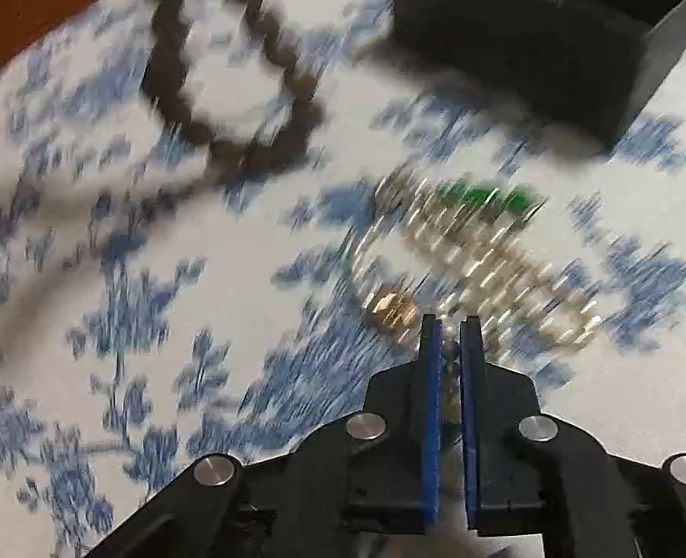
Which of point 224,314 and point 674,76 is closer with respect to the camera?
point 224,314

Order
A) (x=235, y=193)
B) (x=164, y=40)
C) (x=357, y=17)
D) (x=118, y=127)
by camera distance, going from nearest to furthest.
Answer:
(x=164, y=40)
(x=235, y=193)
(x=118, y=127)
(x=357, y=17)

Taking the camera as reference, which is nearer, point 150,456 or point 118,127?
point 150,456

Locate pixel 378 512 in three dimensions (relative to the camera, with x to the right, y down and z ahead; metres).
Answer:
(0.004, 0.038, 0.073)

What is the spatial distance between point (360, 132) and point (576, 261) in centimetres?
10.2

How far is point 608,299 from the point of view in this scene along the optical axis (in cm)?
14.0

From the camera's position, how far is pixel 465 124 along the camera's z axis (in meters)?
0.19

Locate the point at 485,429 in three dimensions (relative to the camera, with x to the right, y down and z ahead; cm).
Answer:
(2.5, 2.8, 8.4)

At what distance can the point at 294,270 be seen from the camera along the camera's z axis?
16.4 cm

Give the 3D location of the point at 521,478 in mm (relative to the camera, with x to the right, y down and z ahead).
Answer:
(28, 34, 73)

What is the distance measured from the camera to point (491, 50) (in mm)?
185

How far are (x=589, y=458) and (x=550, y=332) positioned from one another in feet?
0.24

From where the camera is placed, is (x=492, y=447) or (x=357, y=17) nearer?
(x=492, y=447)

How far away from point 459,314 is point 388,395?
59 millimetres

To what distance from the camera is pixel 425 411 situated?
9.1cm

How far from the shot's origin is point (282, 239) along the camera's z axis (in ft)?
0.56

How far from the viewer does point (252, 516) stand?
0.241 feet

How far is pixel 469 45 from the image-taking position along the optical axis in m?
0.19

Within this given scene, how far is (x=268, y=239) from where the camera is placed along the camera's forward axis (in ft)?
0.56

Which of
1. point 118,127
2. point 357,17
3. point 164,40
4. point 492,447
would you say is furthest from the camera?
point 357,17

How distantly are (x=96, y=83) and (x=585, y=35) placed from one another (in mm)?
267

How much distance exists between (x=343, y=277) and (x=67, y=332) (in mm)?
108

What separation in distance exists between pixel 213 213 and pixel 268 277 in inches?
1.52
